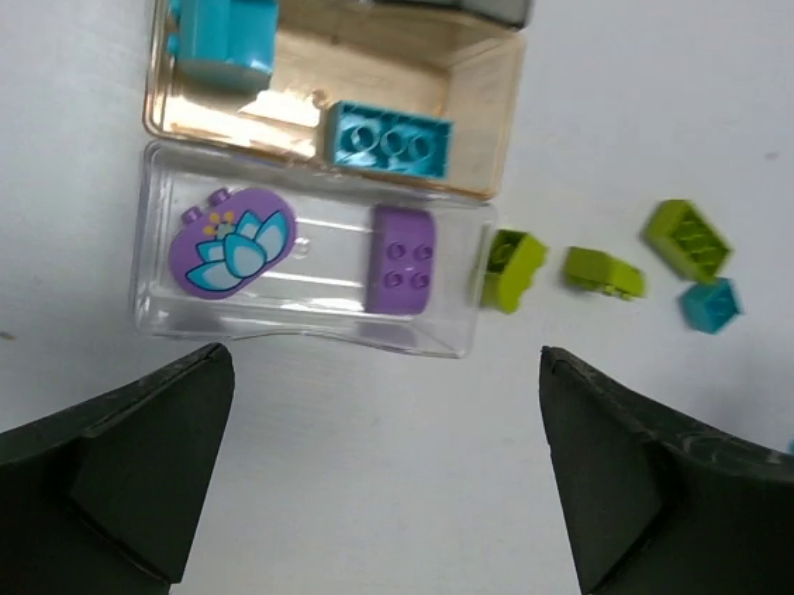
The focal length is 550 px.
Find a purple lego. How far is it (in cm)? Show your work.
Pixel: (403, 252)
Edges: (397, 313), (406, 208)
Span in pixels = sqrt((406 - 397)^2 + (313 - 208)^2) = 105 px
Physical span: about 5.9 cm
Distance from the camera = focal length * physical span / span in pixels = 550 * 5.9 / 105 = 30.9 cm
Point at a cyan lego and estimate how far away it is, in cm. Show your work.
Pixel: (224, 13)
Edges: (178, 27), (274, 37)
Span in pixels = sqrt((274 - 178)^2 + (37 - 27)^2) = 97 px
Physical span: about 3.8 cm
Distance from the camera = focal length * physical span / span in pixels = 550 * 3.8 / 97 = 21.5 cm
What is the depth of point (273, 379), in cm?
31.6
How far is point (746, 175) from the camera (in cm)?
42.9
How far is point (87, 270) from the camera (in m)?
0.271
